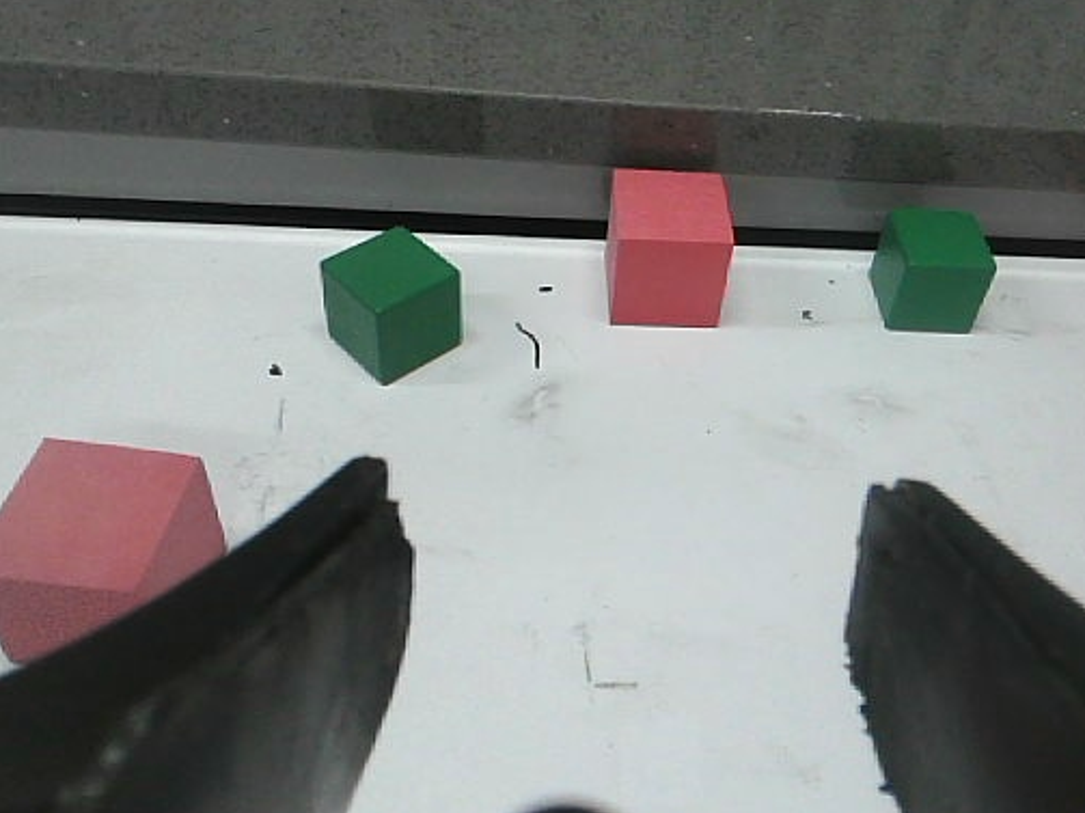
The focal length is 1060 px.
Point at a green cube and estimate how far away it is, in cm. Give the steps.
Position in the image: (389, 285)
Opposite edges: (363, 242), (424, 364)
Size in the image = √((424 − 363)² + (364 − 242)²) = 136 px
Physical size ≈ 6.6 cm
Distance from the camera = focal length × physical size ÷ size in the image = 1060 × 6.6 ÷ 136 = 51.4 cm
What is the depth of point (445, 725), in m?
0.395
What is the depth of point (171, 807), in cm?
6.8
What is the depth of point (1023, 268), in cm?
63.9
